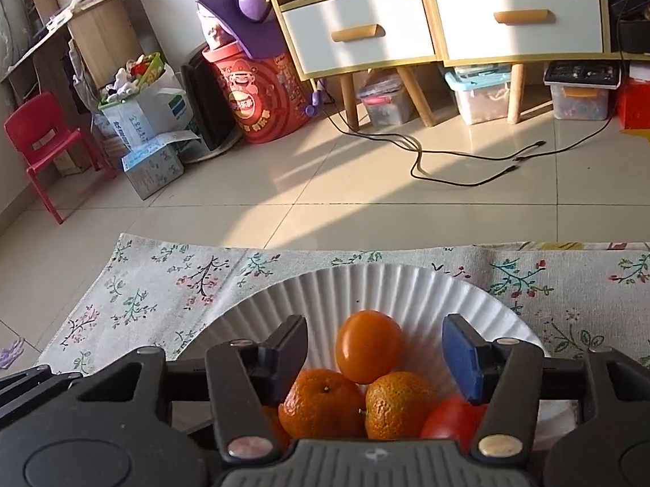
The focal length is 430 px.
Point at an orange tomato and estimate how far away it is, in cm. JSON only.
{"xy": [370, 340], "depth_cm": 19.2}
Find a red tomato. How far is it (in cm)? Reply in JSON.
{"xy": [455, 420], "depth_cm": 13.7}
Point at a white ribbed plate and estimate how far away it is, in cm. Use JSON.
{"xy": [417, 296], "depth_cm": 21.3}
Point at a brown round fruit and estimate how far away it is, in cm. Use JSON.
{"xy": [322, 407], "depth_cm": 17.5}
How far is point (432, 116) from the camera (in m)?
1.082
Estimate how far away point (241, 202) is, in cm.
107.8
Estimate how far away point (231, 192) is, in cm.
112.6
